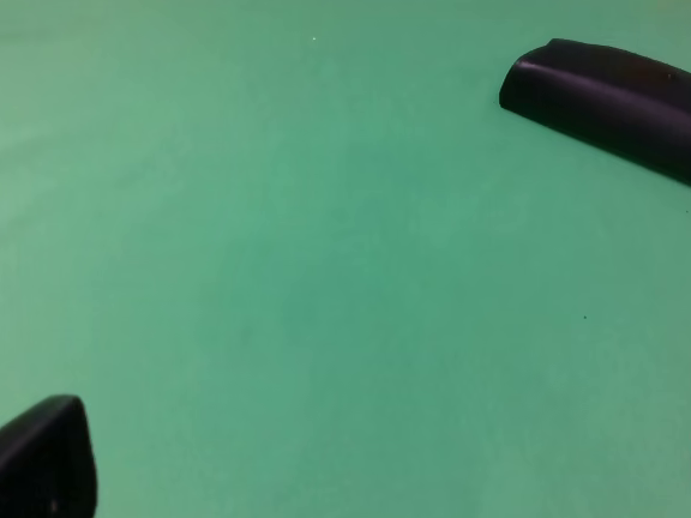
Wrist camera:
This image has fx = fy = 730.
How far is the surface at (565, 1) from me, looking through this camera?
[A] 108.3 centimeters
[B] 52.5 centimeters
[C] 223.7 centimeters
-> [B] 52.5 centimeters
Please estimate how far the surface at (553, 391) lies from the surface at (329, 452).
[A] 7.0 centimeters
[B] 11.6 centimeters
[C] 19.1 centimeters
[D] 4.2 centimeters
-> [B] 11.6 centimeters
what depth is the surface at (226, 386) at
[A] 36.6 centimeters
[B] 65.6 centimeters
-> [A] 36.6 centimeters
So how far away from us is the surface at (340, 250) in this picture?
[A] 81.0 centimeters
[B] 20.8 centimeters
[C] 41.0 centimeters
-> [C] 41.0 centimeters
Check whether the distance from the camera to the surface at (329, 452) exceeds 50 centimeters.
[A] Yes
[B] No
-> [B] No
The surface at (468, 218) or the surface at (553, 391), farther from camera?
[A] the surface at (468, 218)
[B] the surface at (553, 391)
-> [A] the surface at (468, 218)
Depth estimate for the surface at (572, 509), please.
[A] 33.4 centimeters
[B] 56.3 centimeters
-> [A] 33.4 centimeters
What distance is there between the surface at (340, 250) and the surface at (572, 509)?
[A] 17.7 centimeters
[B] 35.0 centimeters
[C] 4.5 centimeters
[D] 8.9 centimeters
-> [A] 17.7 centimeters
